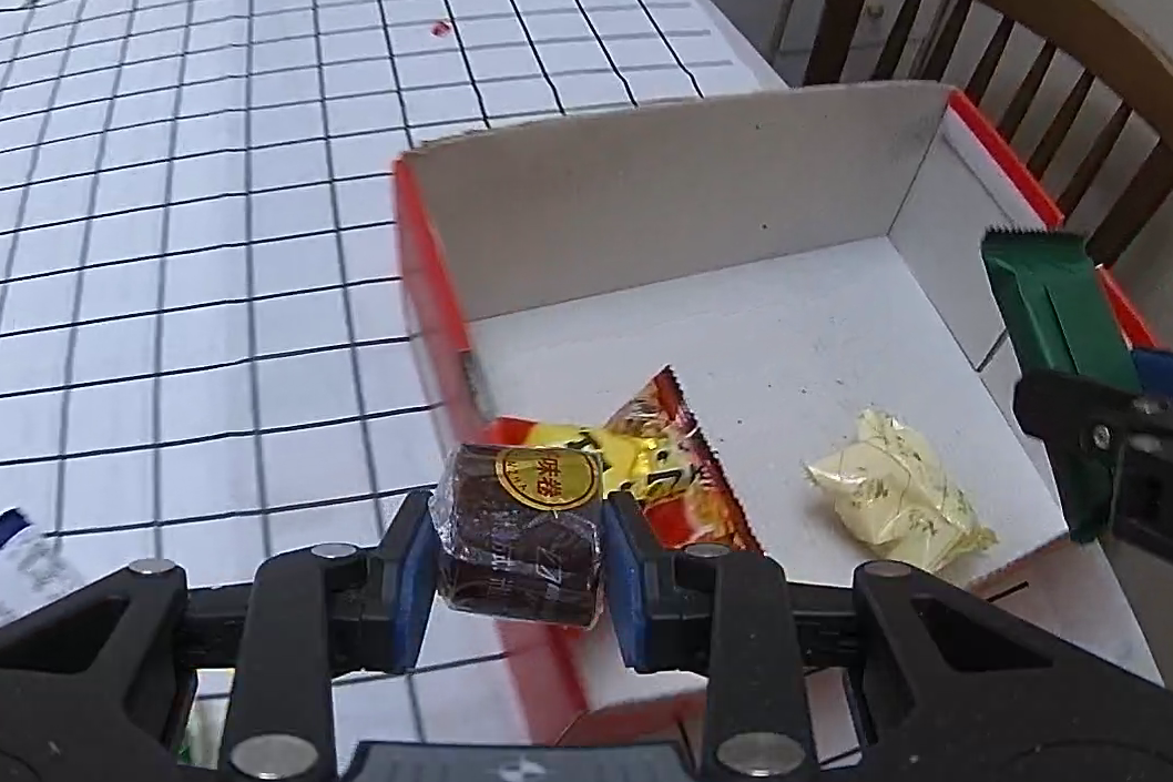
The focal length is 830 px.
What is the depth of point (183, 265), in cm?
40.4
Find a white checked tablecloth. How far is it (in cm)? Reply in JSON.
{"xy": [141, 152], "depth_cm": 45.5}
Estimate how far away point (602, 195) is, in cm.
35.5
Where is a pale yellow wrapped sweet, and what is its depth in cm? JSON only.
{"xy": [900, 496], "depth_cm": 30.5}
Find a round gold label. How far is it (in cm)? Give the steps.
Position in the image: (549, 477)
Endpoints: (498, 479), (600, 479)
Size in the image = 600 − 498 = 102 px
Actual size ≈ 1.8 cm
Distance = focal length × actual size / size in the image = 830 × 1.8 / 102 = 14.6 cm
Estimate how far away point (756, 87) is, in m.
0.528
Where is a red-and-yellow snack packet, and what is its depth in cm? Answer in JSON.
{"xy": [645, 452], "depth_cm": 28.4}
